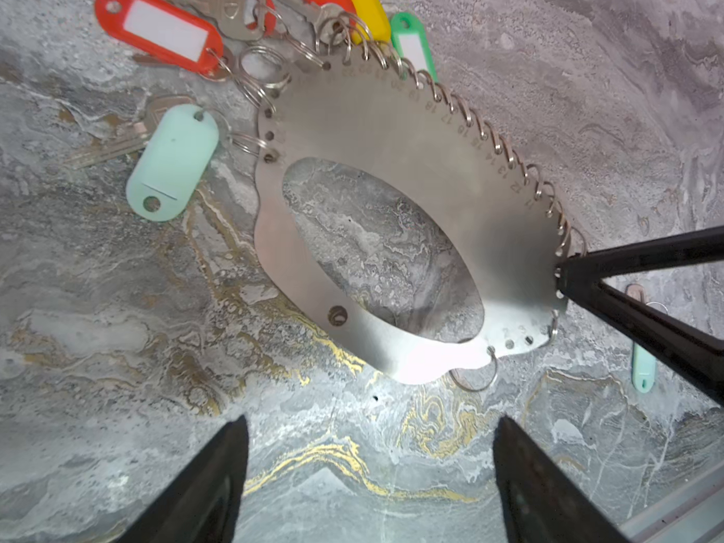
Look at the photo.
Question: If your eyes travel down the frame, which of the green tag at pixel (182, 144) or the red tag at pixel (137, 18) is the final one they meet?
Answer: The green tag

Question: For 'the gripper does not have the green tag at pixel (182, 144) on its ___ side' to be accurate in the camera view, which word goes in the blank, right or left?
Answer: Right

Question: Suppose the gripper picks items starting from the bottom of the frame and working up. Which of the red tag at pixel (137, 18) or the green tag at pixel (182, 144) does it pick second?
Answer: The red tag

